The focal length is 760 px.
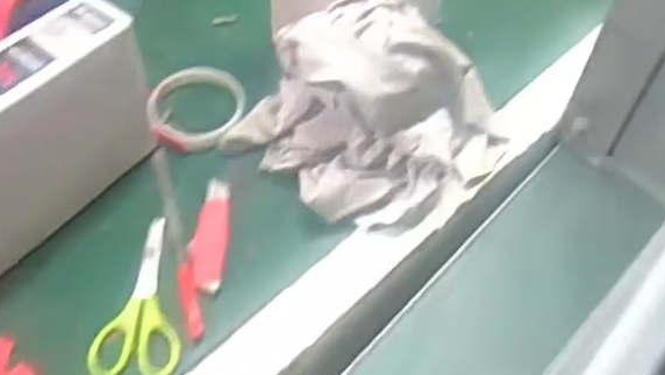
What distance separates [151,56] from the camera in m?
0.71

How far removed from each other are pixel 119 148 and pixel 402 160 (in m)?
0.23

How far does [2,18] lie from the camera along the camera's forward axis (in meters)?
0.56

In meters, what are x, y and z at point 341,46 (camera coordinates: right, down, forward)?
(0.007, -0.111, 0.586)

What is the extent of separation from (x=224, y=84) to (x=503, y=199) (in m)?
0.27

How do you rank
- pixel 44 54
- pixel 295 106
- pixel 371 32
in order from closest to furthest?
pixel 44 54 < pixel 371 32 < pixel 295 106

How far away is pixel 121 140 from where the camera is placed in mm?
611

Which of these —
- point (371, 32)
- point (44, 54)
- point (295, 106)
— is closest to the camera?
point (44, 54)

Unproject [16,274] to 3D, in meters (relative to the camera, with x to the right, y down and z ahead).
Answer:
(-0.238, 0.064, 0.590)

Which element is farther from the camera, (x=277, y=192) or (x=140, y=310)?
(x=277, y=192)

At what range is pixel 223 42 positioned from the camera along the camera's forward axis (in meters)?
0.74

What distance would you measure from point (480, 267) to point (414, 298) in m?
0.07

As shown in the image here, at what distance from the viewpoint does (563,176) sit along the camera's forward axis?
659mm

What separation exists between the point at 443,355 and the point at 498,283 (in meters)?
0.08

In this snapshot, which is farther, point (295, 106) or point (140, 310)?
point (295, 106)

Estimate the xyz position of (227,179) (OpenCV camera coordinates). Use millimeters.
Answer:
(-89, -7, 648)

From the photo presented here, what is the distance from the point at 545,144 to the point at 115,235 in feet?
1.23

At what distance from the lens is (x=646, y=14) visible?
0.55 m

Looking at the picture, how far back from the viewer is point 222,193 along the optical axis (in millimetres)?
636

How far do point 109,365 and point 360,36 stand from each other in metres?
0.30

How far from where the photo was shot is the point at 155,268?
60.0cm

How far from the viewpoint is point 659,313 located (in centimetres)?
25.1

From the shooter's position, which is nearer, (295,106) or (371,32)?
(371,32)
